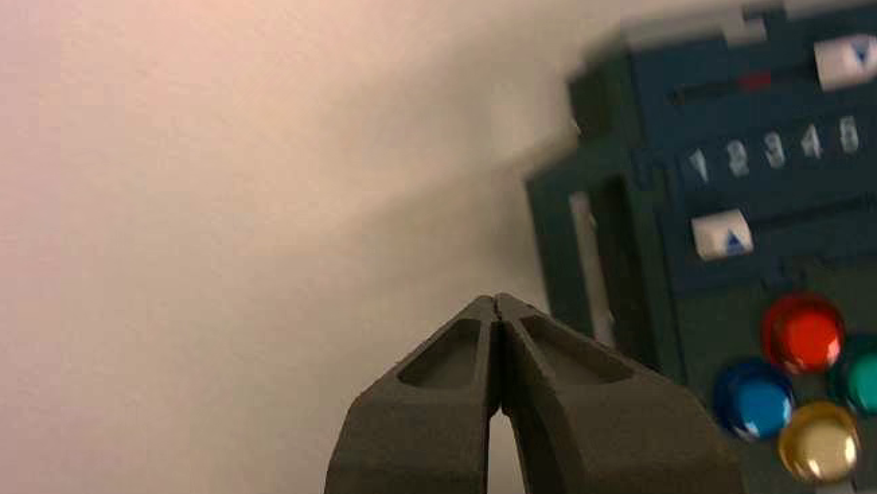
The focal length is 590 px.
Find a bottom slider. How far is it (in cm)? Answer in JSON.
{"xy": [722, 237], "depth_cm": 23.5}
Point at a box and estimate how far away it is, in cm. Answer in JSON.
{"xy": [655, 213], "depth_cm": 23.7}
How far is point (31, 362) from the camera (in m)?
0.33
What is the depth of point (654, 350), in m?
0.24
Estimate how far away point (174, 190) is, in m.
0.33
